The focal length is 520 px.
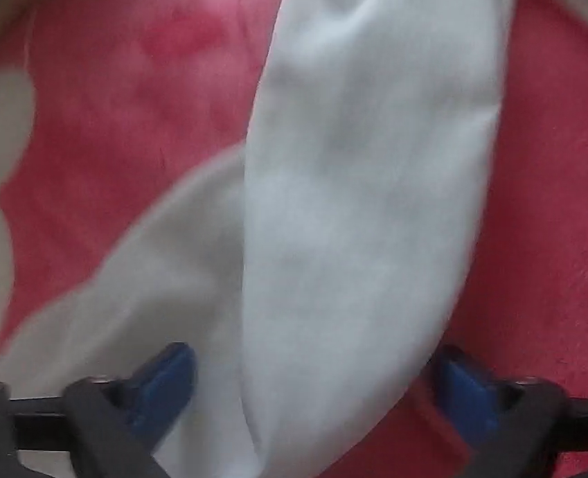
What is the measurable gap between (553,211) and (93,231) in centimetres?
18.7

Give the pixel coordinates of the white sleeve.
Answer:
[366,165]

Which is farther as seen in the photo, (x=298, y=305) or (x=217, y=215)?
(x=217, y=215)

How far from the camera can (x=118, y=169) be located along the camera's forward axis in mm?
230

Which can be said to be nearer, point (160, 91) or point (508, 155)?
point (508, 155)

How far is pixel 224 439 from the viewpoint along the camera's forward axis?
16.3 centimetres

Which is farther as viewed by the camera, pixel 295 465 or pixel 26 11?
pixel 26 11

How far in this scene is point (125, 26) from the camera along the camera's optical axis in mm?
278

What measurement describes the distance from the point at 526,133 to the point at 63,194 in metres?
0.206

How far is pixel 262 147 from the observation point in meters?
0.185

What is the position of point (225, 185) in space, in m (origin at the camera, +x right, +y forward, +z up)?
(-0.026, 0.194, 0.020)

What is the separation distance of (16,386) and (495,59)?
23.2 cm

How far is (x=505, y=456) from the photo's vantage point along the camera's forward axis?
0.238ft

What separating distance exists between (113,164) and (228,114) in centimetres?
5.9

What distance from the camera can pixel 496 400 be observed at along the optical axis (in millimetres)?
97

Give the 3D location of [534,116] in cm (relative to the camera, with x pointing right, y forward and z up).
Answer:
(9.3, 18.4, 4.8)

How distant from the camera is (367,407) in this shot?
0.143 metres

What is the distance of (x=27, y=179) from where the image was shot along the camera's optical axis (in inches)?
9.69
